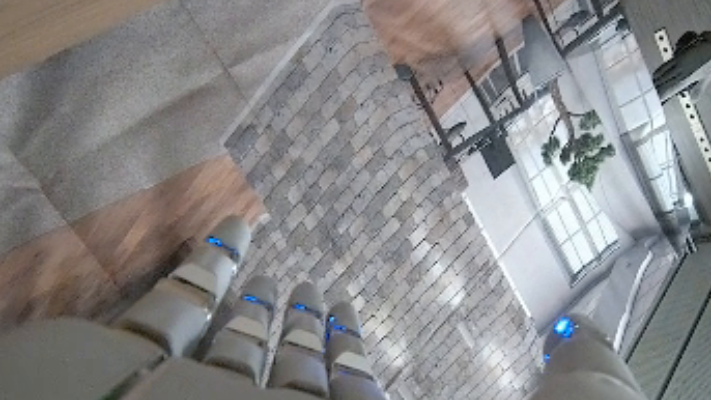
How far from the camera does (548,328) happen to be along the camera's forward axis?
2.447ft

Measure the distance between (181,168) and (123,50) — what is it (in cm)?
11.9

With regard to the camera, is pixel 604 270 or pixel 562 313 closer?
pixel 562 313

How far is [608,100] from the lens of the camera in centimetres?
92.4

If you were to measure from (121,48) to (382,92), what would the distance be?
1.044 feet

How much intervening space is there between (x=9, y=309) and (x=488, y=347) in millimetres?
579

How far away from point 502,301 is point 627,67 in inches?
22.48

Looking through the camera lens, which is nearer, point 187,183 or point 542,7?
point 187,183

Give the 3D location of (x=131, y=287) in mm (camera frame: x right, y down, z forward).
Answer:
(-220, 83, 470)

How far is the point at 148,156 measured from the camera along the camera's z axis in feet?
1.651

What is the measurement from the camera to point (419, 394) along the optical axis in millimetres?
595

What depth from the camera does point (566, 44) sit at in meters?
0.885

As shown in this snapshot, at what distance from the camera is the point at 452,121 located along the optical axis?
72.9cm

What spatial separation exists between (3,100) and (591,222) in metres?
0.869

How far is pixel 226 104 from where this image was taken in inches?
21.83

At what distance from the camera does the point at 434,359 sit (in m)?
0.619

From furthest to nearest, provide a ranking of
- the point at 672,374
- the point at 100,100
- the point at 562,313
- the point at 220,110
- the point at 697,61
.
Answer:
the point at 672,374 > the point at 697,61 > the point at 562,313 > the point at 220,110 > the point at 100,100

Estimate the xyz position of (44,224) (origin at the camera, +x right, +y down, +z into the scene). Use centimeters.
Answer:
(-28.5, 2.6, 45.3)

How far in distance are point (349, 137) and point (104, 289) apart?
0.331 meters

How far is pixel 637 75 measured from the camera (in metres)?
0.965

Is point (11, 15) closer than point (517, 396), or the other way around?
point (11, 15)

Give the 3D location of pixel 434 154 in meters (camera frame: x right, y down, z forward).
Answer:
(0.121, -0.059, 0.700)

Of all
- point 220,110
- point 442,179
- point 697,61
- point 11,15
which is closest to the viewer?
point 11,15
